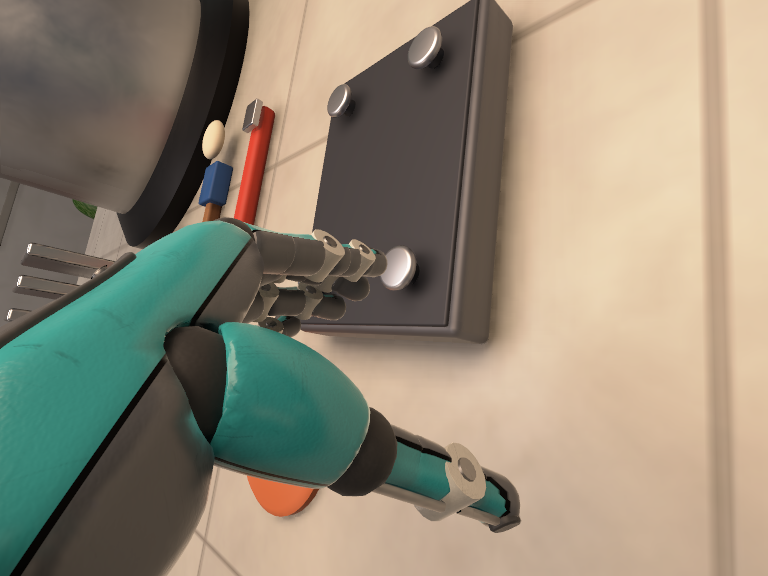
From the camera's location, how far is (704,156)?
0.501 ft

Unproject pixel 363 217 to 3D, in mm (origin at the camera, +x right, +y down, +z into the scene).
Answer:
(-12, -41, 243)

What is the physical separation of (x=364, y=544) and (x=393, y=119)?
0.24m

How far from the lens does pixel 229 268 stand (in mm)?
71

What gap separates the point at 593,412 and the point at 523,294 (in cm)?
5.7

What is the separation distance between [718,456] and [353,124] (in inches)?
9.76

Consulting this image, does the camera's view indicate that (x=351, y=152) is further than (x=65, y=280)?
No

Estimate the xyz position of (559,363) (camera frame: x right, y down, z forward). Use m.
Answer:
(0.073, 0.031, 0.174)

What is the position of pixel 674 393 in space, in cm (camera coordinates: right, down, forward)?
(10.0, 3.6, 14.3)

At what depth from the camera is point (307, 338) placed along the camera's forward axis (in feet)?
1.03

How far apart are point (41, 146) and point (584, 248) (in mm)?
656

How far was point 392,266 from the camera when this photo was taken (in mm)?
197

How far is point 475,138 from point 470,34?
0.06m

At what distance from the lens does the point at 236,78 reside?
1.873ft

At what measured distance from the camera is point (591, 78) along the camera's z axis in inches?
7.56

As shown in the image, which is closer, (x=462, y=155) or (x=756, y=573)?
(x=756, y=573)

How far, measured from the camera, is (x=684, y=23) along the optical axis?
16.8 centimetres

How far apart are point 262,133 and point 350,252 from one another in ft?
1.22

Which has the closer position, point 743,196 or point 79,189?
point 743,196

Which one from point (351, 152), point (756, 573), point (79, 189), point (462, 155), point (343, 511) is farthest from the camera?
point (79, 189)

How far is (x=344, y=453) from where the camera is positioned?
0.06 metres

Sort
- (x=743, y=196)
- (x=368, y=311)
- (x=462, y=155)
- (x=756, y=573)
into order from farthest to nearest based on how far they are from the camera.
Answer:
(x=368, y=311) > (x=462, y=155) > (x=743, y=196) > (x=756, y=573)

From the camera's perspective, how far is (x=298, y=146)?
0.40 metres
